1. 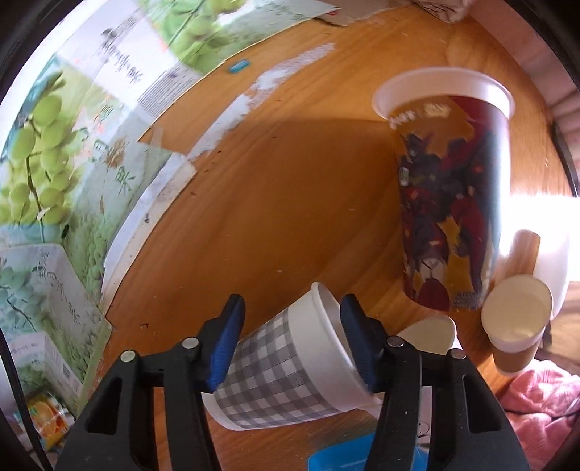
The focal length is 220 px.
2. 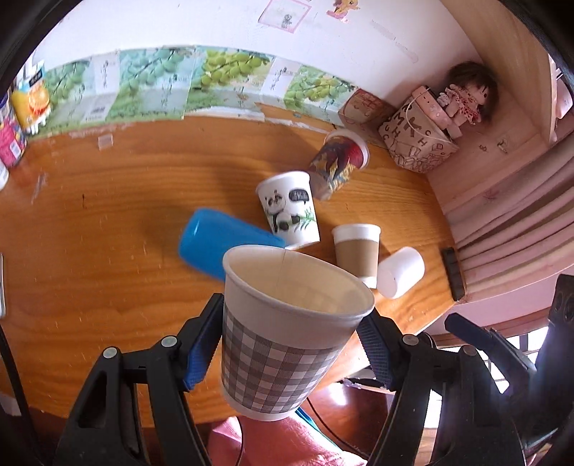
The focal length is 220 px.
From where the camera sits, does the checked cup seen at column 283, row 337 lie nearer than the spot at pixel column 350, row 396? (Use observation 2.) Yes.
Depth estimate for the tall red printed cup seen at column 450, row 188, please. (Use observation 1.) 7.8 cm.
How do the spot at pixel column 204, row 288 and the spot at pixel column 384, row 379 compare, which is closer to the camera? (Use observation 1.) The spot at pixel column 384, row 379.
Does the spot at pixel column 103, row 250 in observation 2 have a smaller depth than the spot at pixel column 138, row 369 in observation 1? No.
